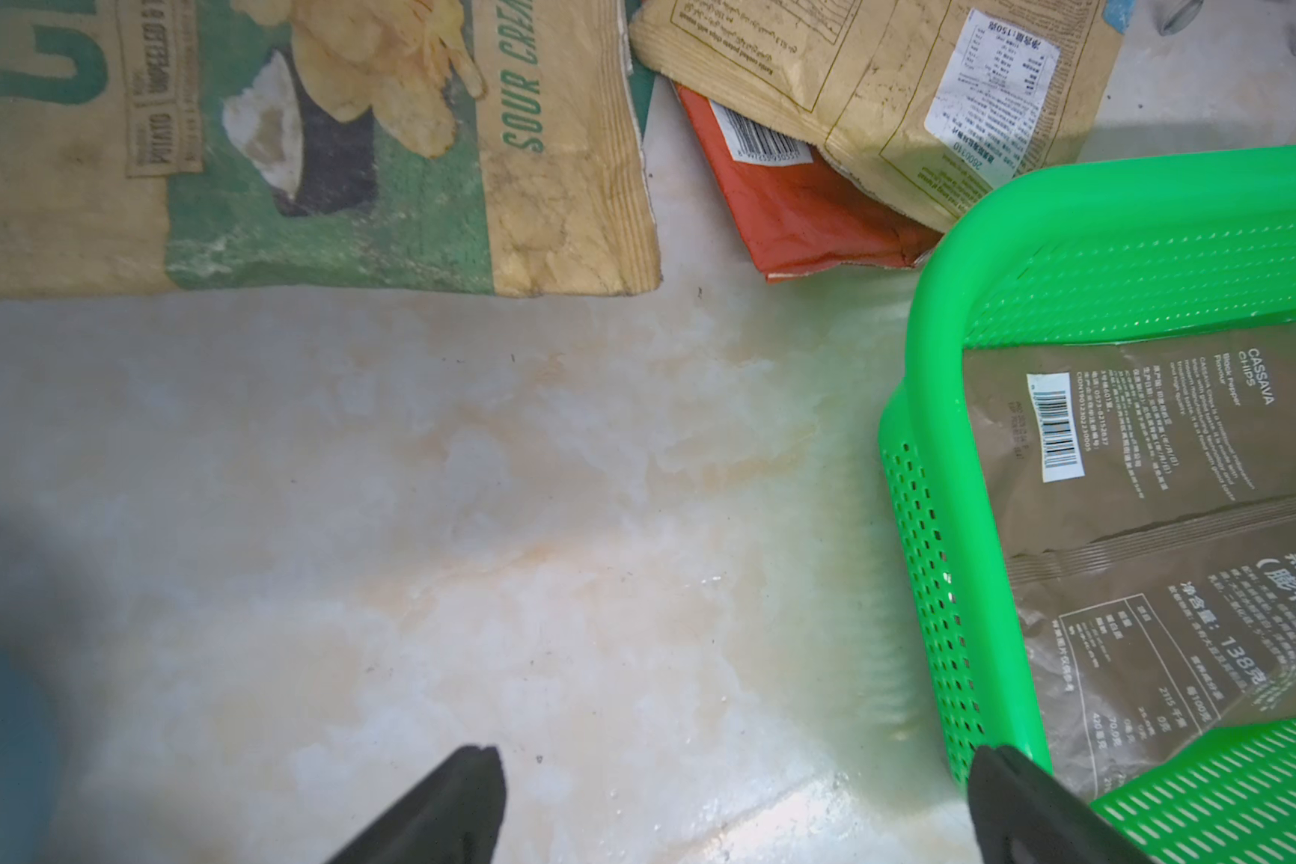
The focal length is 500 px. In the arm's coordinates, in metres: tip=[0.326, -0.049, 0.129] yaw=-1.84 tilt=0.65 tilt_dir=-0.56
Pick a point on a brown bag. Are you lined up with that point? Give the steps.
Brown bag: pixel (1125, 434)
Where the gripper would land if lowered straight down: (659, 647)
Error right in the image: about 0.227 m
Error up in the image: about 0.090 m
Image right, in the arm's axes = (cos(yaw), sin(yaw)) = (cos(-1.84), sin(-1.84)) = (-0.266, -0.964)
Image up, in the arm's axes = (-sin(yaw), cos(yaw)) = (0.964, -0.266)
Move = error right * image right + error up * image up = 0.227 * (-0.266, -0.964) + 0.090 * (0.964, -0.266) = (0.026, -0.243) m
Goal = tip + move = (0.326, -0.049) + (0.026, -0.243) = (0.352, -0.292) m
Length of the move = sqrt(0.026^2 + (-0.243)^2) = 0.244 m
Lined up (within 0.02 m)? 0.244 >= 0.02, so no
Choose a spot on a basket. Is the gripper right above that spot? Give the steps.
Basket: pixel (1175, 244)
Where the gripper would land if lowered straight down: (659, 647)
Error right in the image: about 0.177 m
Error up in the image: about 0.139 m
Image right, in the arm's axes = (cos(yaw), sin(yaw)) = (cos(-1.84), sin(-1.84)) = (-0.266, -0.964)
Image up, in the arm's axes = (-sin(yaw), cos(yaw)) = (0.964, -0.266)
Move = error right * image right + error up * image up = 0.177 * (-0.266, -0.964) + 0.139 * (0.964, -0.266) = (0.087, -0.208) m
Goal = tip + move = (0.326, -0.049) + (0.087, -0.208) = (0.413, -0.257) m
Length of the move = sqrt(0.087^2 + (-0.208)^2) = 0.225 m
Lined up (within 0.02 m)? 0.225 >= 0.02, so no
